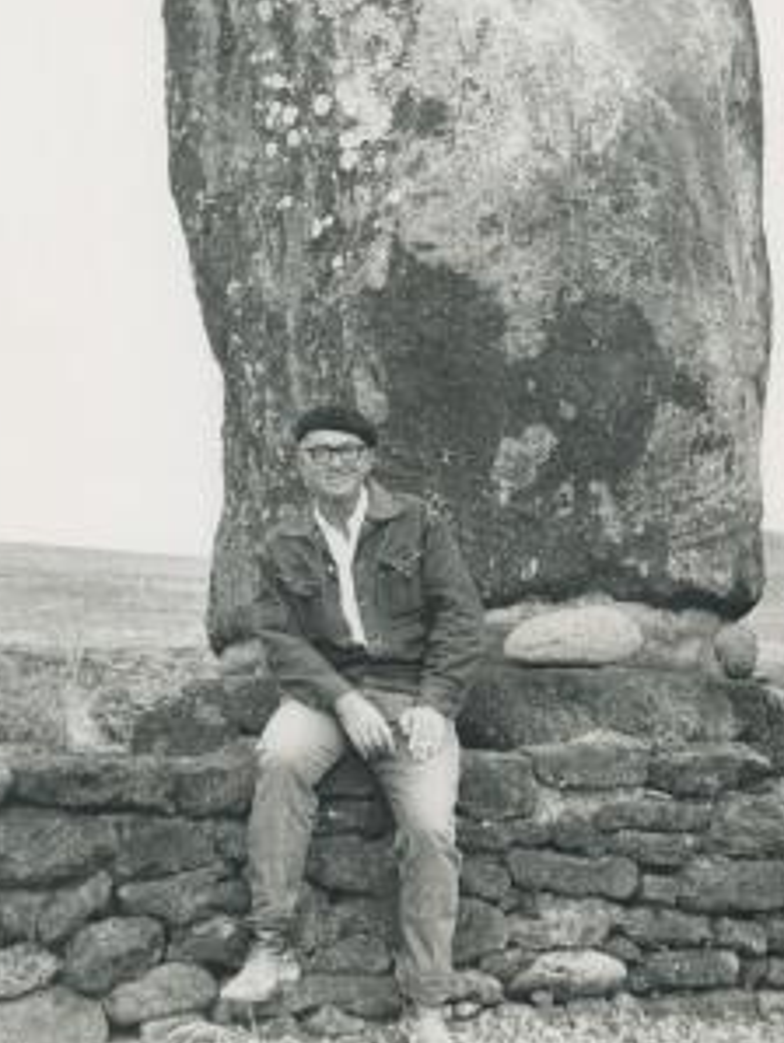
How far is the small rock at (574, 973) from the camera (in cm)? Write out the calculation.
Edge pixels: (510, 981), (627, 977)
Physical size ~ 35.4 cm
Size in the image = sqrt((627 - 510)**2 + (981 - 977)**2) = 117 px
Focal length ~ 2810 px
Depth = focal length * physical size / size in the image = 2810 * 35.4 / 117 = 850.2 cm
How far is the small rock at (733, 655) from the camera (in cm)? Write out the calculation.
Edge pixels: (737, 623), (737, 680)
Physical size ~ 20.1 cm
Size in the image = 680 - 623 = 57 px
Depth = focal length * physical size / size in the image = 2810 * 20.1 / 57 = 990.9 cm
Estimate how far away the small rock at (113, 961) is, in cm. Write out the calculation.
Edge pixels: (64, 980), (160, 925)
Physical size ~ 32.1 cm
Size in the image = sqrt((160 - 64)**2 + (980 - 925)**2) = 111 px
Depth = focal length * physical size / size in the image = 2810 * 32.1 / 111 = 812.6 cm
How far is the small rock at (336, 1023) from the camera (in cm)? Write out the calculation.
Edge pixels: (307, 1017), (359, 1035)
Physical size ~ 16.0 cm
Size in the image = sqrt((359 - 307)**2 + (1035 - 1017)**2) = 55 px
Depth = focal length * physical size / size in the image = 2810 * 16.0 / 55 = 817.5 cm
